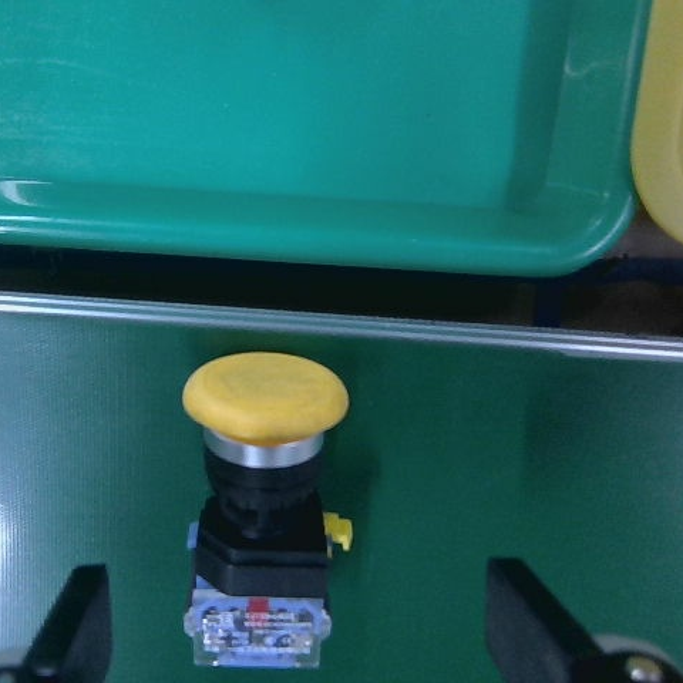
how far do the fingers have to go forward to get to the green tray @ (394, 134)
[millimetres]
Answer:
81 millimetres
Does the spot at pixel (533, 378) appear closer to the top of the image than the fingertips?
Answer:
Yes
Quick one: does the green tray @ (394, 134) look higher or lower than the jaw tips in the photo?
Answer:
Higher
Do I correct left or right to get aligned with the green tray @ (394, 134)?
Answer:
Right
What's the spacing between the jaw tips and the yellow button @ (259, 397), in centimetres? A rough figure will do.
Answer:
5 centimetres
